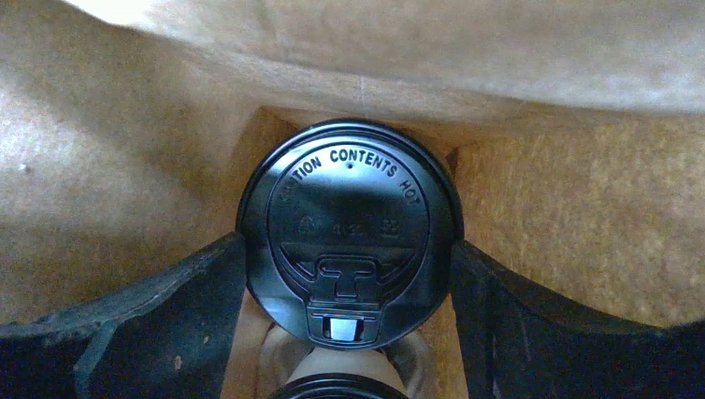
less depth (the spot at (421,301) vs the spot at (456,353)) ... The spot at (421,301)
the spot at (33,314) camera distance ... 9 centimeters
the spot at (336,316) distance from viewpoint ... 14 centimeters
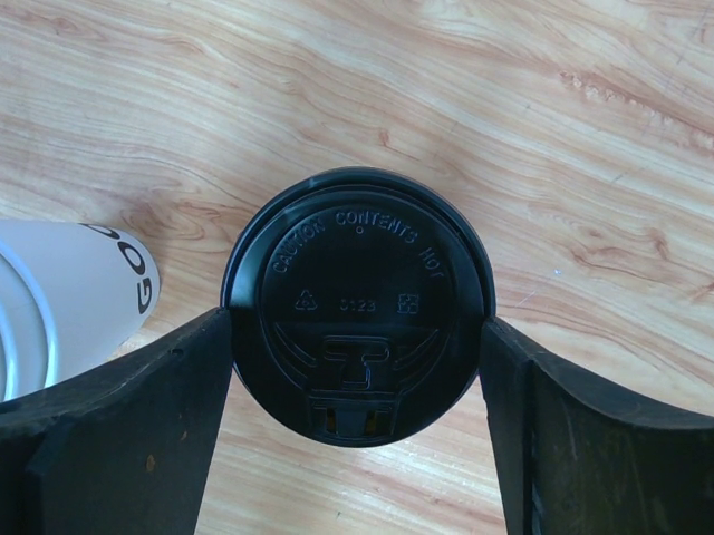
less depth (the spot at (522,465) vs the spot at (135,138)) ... The spot at (522,465)
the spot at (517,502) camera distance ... 10 centimeters
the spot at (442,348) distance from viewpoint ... 14 centimeters
